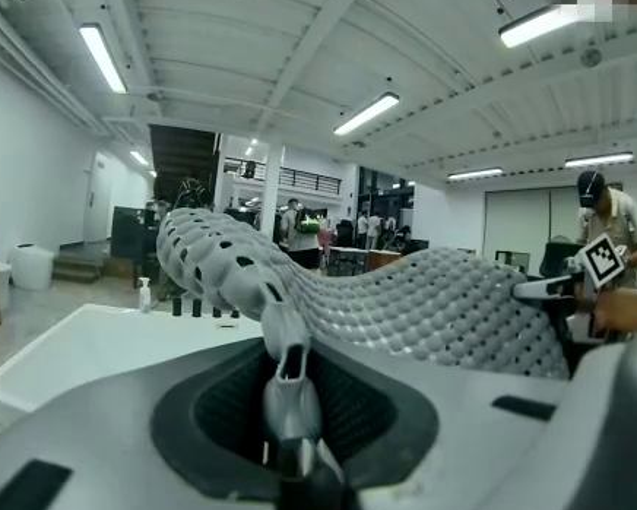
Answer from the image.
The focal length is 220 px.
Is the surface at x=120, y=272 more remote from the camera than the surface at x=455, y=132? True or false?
False.

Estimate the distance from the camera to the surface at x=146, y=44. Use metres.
Somewhere near 1.28 m.

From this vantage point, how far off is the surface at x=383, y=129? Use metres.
That's 3.34 m.

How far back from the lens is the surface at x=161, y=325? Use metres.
Estimated at 0.86 m.

